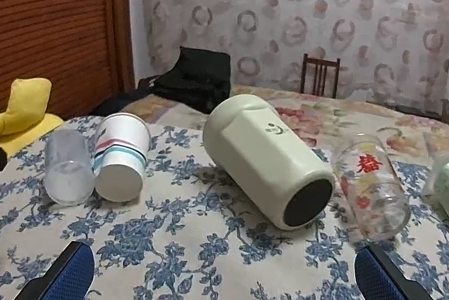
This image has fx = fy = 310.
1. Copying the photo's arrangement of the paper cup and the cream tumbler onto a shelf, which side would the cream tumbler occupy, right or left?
right
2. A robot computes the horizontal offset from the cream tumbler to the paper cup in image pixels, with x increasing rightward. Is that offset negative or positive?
negative
